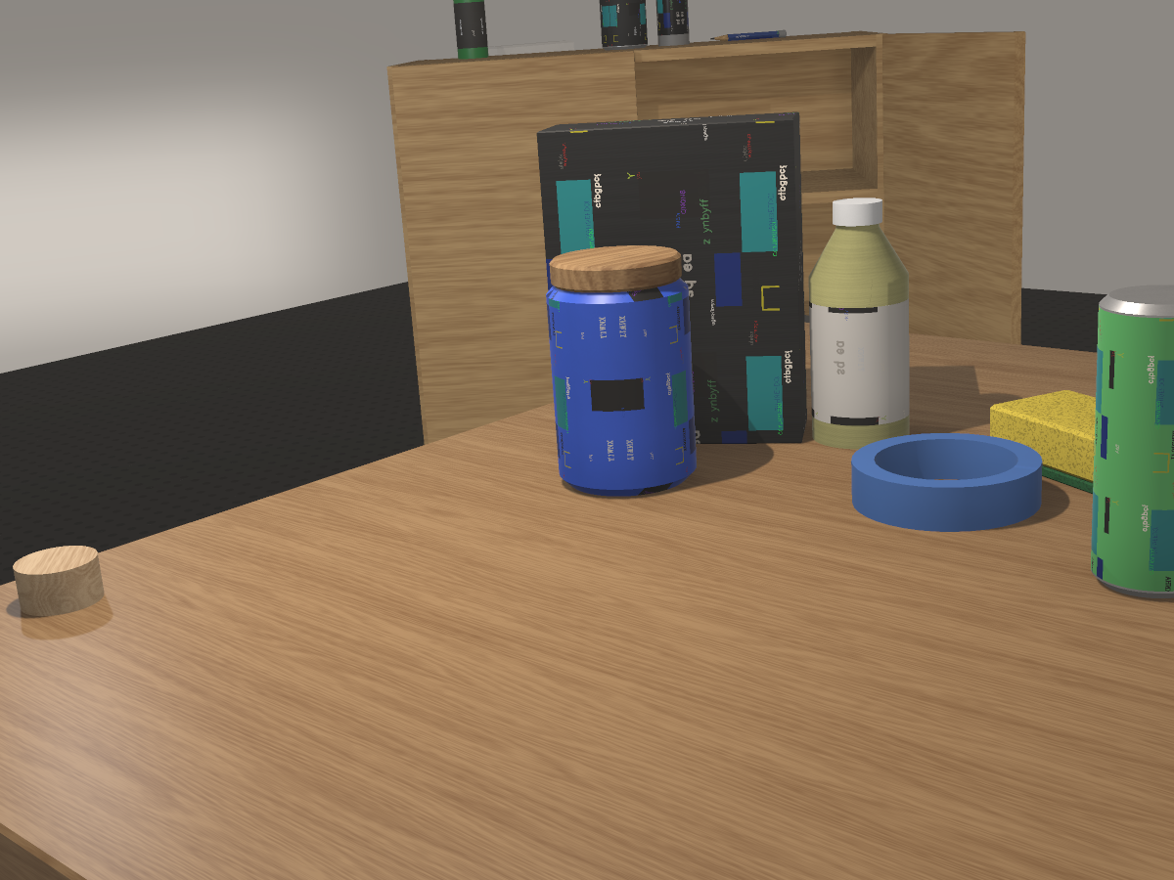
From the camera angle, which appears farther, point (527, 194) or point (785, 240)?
point (527, 194)

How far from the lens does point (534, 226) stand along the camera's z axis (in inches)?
80.98

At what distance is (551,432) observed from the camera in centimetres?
99.4

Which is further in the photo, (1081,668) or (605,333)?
(605,333)

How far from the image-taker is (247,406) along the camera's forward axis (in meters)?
4.571

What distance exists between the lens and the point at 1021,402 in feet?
2.853

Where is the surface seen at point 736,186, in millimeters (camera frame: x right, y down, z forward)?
(90, -154, 894)

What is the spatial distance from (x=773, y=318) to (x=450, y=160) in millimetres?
1206

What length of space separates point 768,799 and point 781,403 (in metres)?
0.439

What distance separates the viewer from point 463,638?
2.201 ft

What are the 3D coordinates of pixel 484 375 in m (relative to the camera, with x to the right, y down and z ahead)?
(-0.147, -0.092, 2.120)

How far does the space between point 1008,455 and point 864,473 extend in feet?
0.289

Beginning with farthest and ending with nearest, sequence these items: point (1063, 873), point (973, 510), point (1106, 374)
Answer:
1. point (973, 510)
2. point (1106, 374)
3. point (1063, 873)

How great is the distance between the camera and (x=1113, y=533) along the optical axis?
0.663 metres

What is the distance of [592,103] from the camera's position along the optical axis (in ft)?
6.583

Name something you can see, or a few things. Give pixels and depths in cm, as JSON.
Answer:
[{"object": "jar", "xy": [621, 370], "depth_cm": 82.6}, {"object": "cylinder", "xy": [59, 580], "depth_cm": 72.7}]

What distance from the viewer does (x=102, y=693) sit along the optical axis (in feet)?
2.094

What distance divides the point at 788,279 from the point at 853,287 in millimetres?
42
